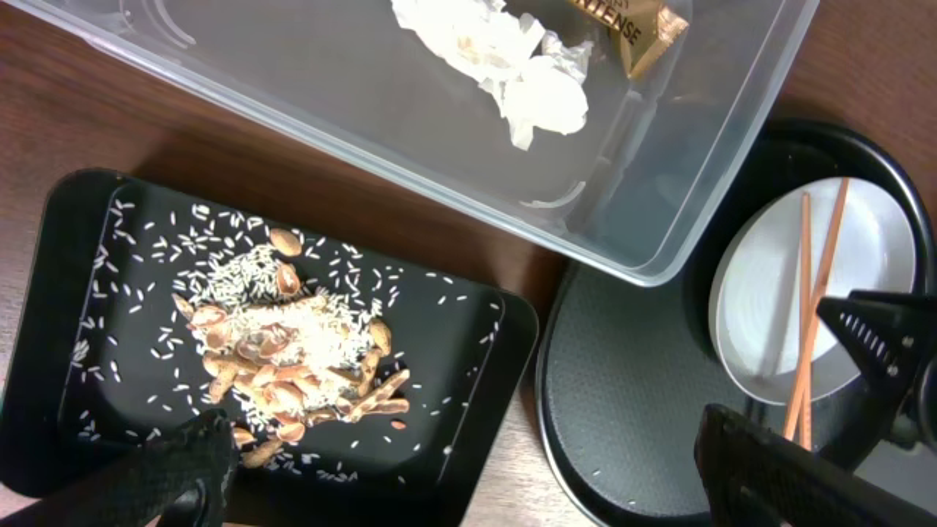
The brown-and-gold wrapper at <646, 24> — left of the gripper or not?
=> No.
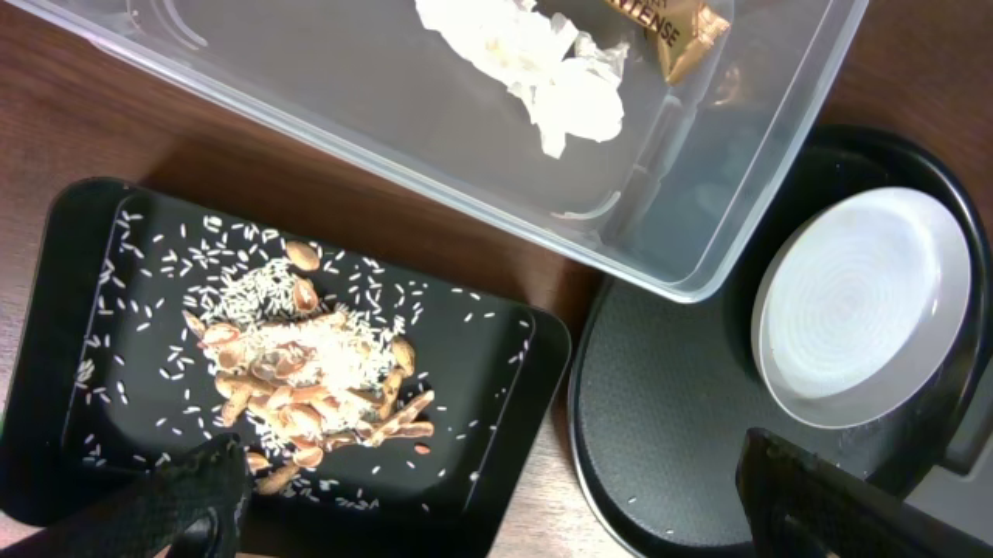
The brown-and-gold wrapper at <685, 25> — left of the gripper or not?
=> No.
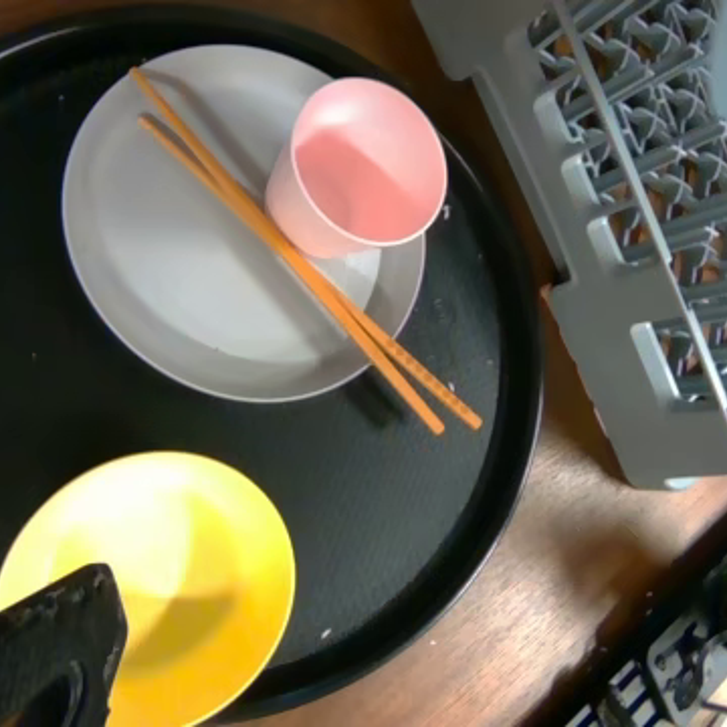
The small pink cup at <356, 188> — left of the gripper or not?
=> Yes.
